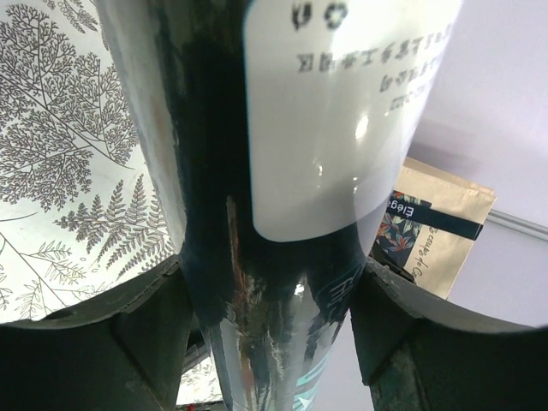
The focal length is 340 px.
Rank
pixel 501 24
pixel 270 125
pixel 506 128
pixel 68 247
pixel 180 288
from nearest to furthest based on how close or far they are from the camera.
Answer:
1. pixel 270 125
2. pixel 180 288
3. pixel 68 247
4. pixel 501 24
5. pixel 506 128

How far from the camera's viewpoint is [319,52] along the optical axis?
0.05 m

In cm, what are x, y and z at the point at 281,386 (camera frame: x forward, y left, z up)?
(13.0, -0.2, -7.0)

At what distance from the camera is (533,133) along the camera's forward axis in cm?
62.4

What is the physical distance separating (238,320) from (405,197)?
2.291ft

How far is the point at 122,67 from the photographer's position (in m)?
0.06

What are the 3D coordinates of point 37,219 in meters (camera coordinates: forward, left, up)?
(0.213, 0.153, -0.007)

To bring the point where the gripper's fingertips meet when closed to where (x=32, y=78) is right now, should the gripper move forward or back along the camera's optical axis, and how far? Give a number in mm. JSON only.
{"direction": "forward", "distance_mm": 33}

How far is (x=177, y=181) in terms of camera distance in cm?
7.3

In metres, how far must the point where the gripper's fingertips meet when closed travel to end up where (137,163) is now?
0.16

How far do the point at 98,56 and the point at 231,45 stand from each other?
0.654ft

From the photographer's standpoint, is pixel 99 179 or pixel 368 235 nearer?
pixel 368 235

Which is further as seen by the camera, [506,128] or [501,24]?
[506,128]

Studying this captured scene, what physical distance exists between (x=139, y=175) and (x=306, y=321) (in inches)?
8.24

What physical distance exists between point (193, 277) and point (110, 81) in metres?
0.18

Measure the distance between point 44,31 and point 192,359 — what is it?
0.33 metres

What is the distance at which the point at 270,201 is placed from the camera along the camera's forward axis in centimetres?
7.0

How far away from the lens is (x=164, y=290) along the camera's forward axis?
0.10 m

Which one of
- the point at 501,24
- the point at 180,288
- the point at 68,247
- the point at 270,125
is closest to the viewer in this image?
the point at 270,125

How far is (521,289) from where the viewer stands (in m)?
0.82

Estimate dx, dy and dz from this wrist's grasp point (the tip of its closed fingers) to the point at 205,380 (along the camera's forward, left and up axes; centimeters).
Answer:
(34.8, 10.3, -23.9)

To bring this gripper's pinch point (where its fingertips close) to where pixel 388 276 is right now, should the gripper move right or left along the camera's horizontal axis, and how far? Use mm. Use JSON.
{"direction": "right", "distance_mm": 37}

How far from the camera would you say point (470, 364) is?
0.05m

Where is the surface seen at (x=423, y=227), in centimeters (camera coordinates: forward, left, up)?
(72.5, -32.3, -4.1)

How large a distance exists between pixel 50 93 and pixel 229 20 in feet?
0.64

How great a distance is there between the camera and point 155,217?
0.30 meters

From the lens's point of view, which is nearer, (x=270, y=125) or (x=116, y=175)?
(x=270, y=125)
